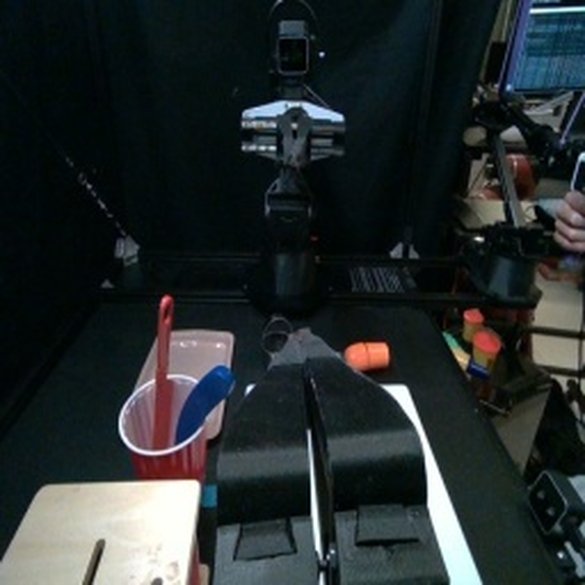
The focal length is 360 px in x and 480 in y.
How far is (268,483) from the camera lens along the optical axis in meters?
0.070

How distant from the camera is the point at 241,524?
0.070 m

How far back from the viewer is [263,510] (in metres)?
0.070

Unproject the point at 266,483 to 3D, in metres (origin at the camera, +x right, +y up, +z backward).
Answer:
(-0.005, -0.028, -0.070)

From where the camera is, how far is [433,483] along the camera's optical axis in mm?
71

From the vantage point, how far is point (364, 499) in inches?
2.78

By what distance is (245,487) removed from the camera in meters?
0.070

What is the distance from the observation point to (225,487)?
7.0 cm

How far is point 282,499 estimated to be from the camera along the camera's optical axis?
0.070 m

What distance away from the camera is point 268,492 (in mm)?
70
